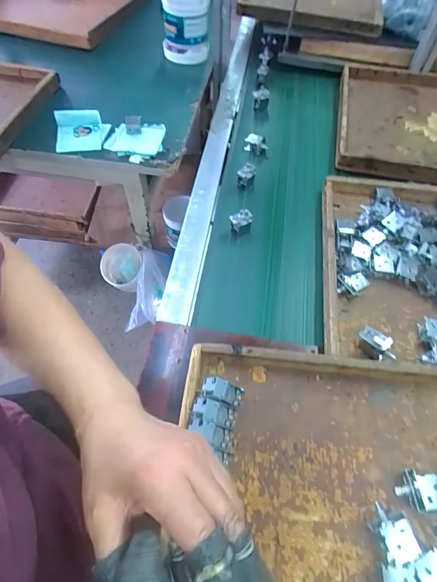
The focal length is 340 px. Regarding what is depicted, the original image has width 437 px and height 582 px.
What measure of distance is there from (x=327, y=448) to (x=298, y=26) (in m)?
0.890

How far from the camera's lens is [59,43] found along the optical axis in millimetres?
850

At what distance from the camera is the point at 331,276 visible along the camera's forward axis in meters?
0.525

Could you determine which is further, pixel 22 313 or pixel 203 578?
pixel 22 313

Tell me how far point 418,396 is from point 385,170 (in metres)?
0.456

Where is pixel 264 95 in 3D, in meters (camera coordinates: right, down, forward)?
(0.105, -0.445, 0.766)

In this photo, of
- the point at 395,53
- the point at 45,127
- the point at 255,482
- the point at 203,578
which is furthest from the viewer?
the point at 395,53

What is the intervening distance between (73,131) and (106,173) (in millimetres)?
118

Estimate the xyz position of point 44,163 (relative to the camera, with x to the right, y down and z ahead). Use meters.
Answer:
(-0.362, -0.265, 0.698)

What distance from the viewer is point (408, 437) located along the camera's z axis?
39.6cm

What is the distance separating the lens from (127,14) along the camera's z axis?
0.863m

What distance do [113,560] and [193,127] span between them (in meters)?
1.198

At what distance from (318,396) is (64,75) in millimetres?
1036

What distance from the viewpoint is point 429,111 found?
0.766 metres

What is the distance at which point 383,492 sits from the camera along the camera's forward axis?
0.373 m

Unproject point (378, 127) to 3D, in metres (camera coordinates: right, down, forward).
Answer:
(0.351, -0.361, 0.741)

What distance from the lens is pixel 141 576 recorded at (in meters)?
0.183

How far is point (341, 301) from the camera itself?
525 millimetres

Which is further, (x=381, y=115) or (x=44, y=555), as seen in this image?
(x=381, y=115)

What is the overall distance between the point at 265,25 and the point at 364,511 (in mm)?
1009

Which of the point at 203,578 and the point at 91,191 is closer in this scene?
the point at 203,578

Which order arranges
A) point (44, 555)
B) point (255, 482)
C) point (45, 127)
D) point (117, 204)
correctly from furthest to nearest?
1. point (117, 204)
2. point (45, 127)
3. point (255, 482)
4. point (44, 555)

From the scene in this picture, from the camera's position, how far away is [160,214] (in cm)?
117.1
